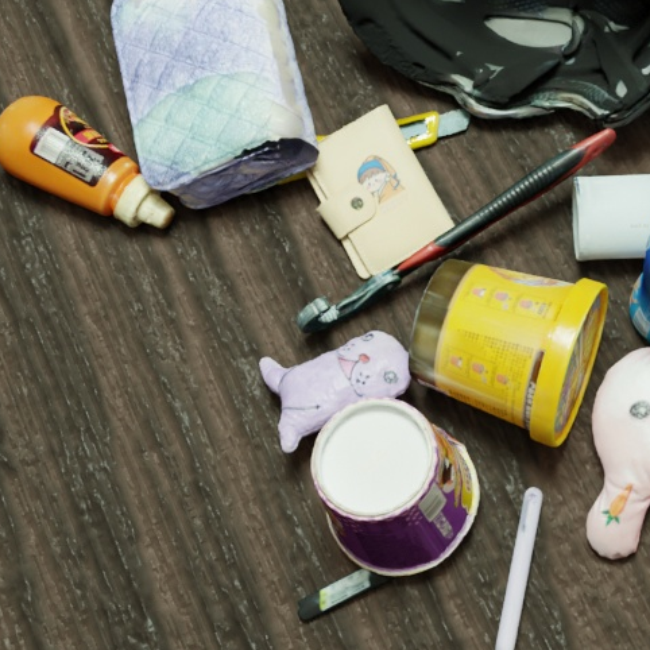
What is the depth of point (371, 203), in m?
0.941
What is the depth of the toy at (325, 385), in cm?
89.1
